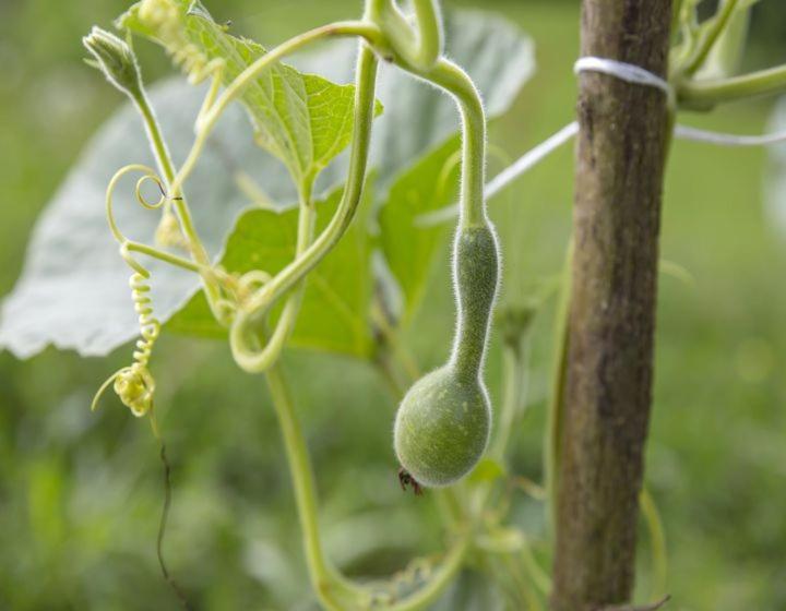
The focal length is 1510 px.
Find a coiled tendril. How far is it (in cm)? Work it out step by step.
Pixel: (150, 326)
Endpoints: (137, 165), (137, 416)
Span in pixels = 416 - 165 = 251 px
True span: about 8.2 cm
Depth = focal length * true span / span in pixels = 1510 * 8.2 / 251 = 49.3 cm
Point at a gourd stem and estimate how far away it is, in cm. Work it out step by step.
Pixel: (469, 136)
Endpoints: (448, 60), (483, 224)
Span in pixels = sqrt((483 - 448)^2 + (224 - 60)^2) = 168 px
True span: about 5.0 cm
Depth = focal length * true span / span in pixels = 1510 * 5.0 / 168 = 44.9 cm
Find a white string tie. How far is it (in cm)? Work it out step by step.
Pixel: (622, 72)
Endpoints: (576, 60), (670, 85)
Span in pixels = sqrt((670 - 576)^2 + (85 - 60)^2) = 97 px
True span: about 3.3 cm
Depth = focal length * true span / span in pixels = 1510 * 3.3 / 97 = 51.4 cm
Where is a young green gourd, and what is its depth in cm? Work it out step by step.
Pixel: (457, 384)
Endpoints: (431, 487), (488, 223)
Span in pixels = sqrt((488 - 431)^2 + (487 - 223)^2) = 270 px
True span: about 8.3 cm
Depth = focal length * true span / span in pixels = 1510 * 8.3 / 270 = 46.4 cm
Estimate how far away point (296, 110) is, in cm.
49.9
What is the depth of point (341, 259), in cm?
63.1
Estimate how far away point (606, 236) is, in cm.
52.3
